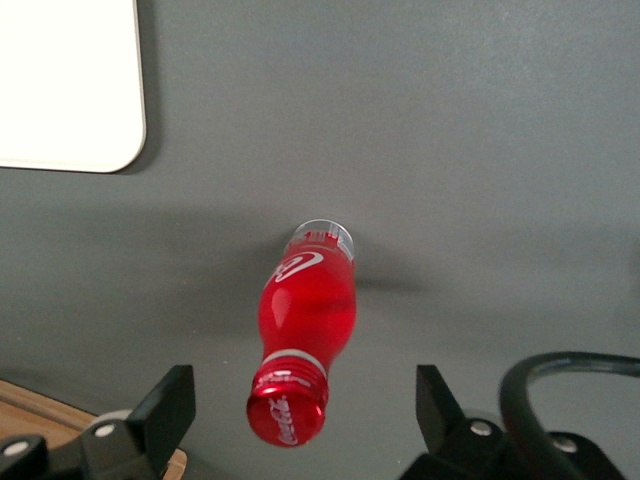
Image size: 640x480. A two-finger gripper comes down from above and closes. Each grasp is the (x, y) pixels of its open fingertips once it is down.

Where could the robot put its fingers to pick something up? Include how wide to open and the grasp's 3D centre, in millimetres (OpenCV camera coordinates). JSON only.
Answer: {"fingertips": [[234, 337], [356, 352]], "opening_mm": 52, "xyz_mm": [-12, 44, 162]}

